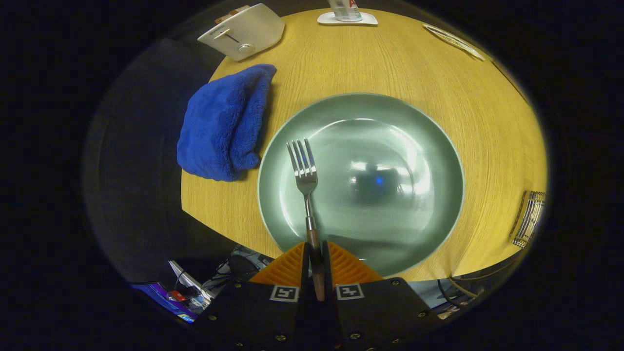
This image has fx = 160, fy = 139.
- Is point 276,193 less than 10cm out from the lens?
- no
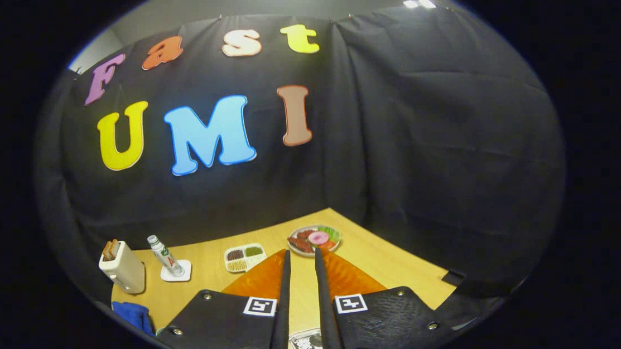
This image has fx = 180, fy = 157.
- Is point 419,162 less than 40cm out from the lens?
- no
